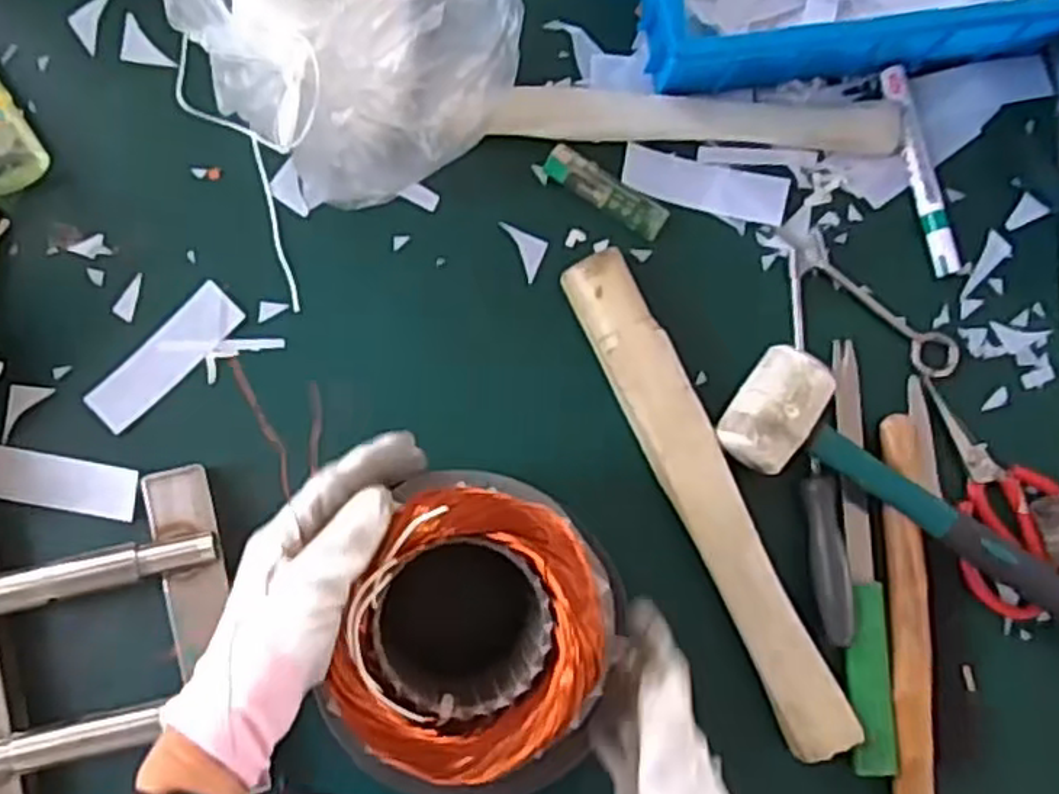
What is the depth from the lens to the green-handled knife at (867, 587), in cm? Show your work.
Edges: (845, 342), (875, 780)
Physical span across the view ~ 27.9 cm
Span in pixels = sqrt((875 - 845)**2 + (780 - 342)**2) = 439 px
Focal length ~ 890 px
Distance from the camera = focal length * physical span / span in pixels = 890 * 27.9 / 439 = 56.6 cm
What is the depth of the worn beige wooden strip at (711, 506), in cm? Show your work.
Edges: (588, 259), (834, 758)
Physical span across the view ~ 34.5 cm
Span in pixels = sqrt((834 - 588)**2 + (758 - 259)**2) = 556 px
Distance from the camera = focal length * physical span / span in pixels = 890 * 34.5 / 556 = 55.2 cm
